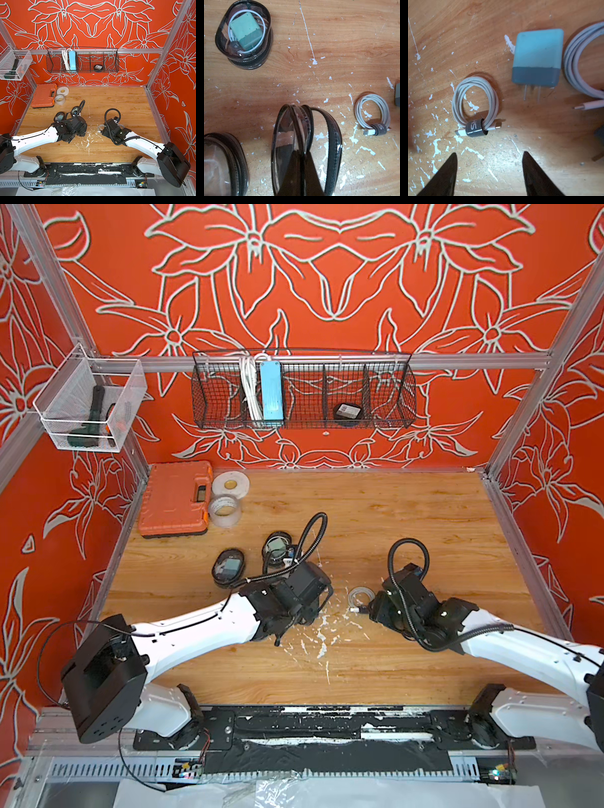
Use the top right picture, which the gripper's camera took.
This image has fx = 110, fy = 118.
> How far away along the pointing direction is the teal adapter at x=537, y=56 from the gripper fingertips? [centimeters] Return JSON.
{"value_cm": 4}
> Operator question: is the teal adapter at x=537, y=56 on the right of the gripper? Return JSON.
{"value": true}
